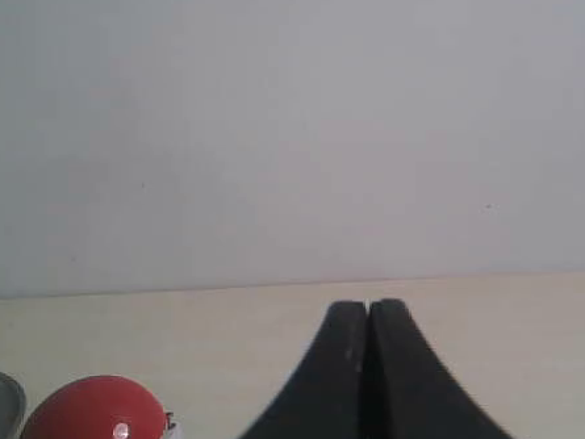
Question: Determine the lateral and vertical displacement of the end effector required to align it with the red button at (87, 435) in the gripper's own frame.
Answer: You'd move 6.5 inches left and 8.7 inches down.

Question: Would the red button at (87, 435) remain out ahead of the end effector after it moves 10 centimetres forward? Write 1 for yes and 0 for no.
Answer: 1

